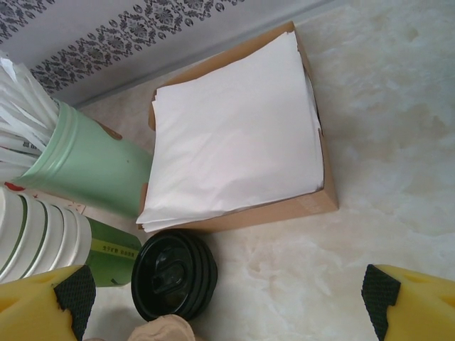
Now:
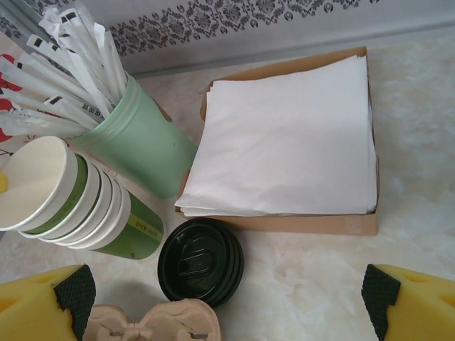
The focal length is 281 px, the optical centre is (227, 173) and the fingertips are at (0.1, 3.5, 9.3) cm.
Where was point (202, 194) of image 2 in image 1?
[162, 205]
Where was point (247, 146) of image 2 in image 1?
[198, 147]
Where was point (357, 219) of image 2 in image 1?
[309, 198]
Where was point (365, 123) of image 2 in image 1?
[304, 98]
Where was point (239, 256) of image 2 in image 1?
[208, 260]
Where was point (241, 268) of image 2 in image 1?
[213, 273]
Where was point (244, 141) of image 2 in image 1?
[195, 143]
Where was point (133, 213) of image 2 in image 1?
[96, 238]
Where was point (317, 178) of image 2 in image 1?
[268, 165]
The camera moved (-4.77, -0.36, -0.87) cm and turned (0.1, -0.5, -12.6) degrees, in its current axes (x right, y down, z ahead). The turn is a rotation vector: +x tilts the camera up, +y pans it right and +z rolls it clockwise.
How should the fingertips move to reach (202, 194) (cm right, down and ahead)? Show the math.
In image 1: (162, 205)
Lens distortion: small
Corrected for the turn = (162, 205) rotated by (-0.1, 0.5, 12.6) degrees = (159, 191)
Disparity in x = 159 - 202 = -43 px
Pixels from centre = 159 - 227 = -68 px
Depth = (focal length × move right - pixels from centre × move ahead) / disparity = (281 × (-4.77) - (-68) × (-0.87)) / (-43) = (-1340.37 - 59.16) / (-43) = -1399.53 / (-43) = 32.5 cm
Right of the camera = (x - centre x) × depth / focal length = (202 - 227) × 32.5 / 281 = -2.9 cm
Down from the camera = (y - centre y) × depth / focal length = (194 - 173) × 32.5 / 281 = 2.4 cm
Offset = (right, down, depth) - fingertips = (-2.9, 2.4, 32.5) - (0.1, 3.5, 9.3) = (-3.0, -1.1, 23.2) cm
Between the fingers? no
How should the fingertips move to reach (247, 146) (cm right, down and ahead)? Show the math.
In image 1: (198, 147)
Lens distortion: small
Corrected for the turn = (198, 147) rotated by (-0.1, 0.5, 12.6) degrees = (207, 142)
Disparity in x = 207 - 247 = -40 px
Pixels from centre = 207 - 227 = -20 px
Depth = (focal length × move right - pixels from centre × move ahead) / disparity = (281 × (-4.77) - (-20) × (-0.87)) / (-40) = (-1340.37 - 17.4) / (-40) = -1357.77 / (-40) = 33.9 cm
Right of the camera = (x - centre x) × depth / focal length = (247 - 227) × 33.9 / 281 = 2.4 cm
Down from the camera = (y - centre y) × depth / focal length = (146 - 173) × 33.9 / 281 = -3.3 cm
Offset = (right, down, depth) - fingertips = (2.4, -3.3, 33.9) - (0.1, 3.5, 9.3) = (2.3, -6.8, 24.6) cm
Between the fingers? no
